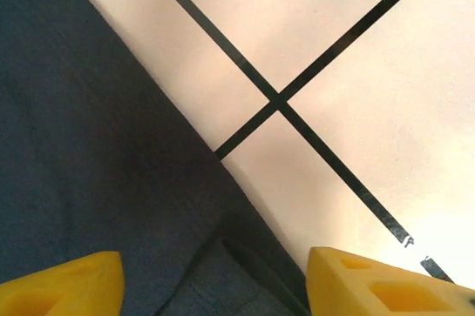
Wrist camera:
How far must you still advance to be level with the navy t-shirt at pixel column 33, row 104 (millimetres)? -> 61 mm
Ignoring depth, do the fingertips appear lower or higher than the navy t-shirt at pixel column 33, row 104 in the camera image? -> Lower
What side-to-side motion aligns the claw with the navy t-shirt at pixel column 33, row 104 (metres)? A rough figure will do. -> Left 0.07 m
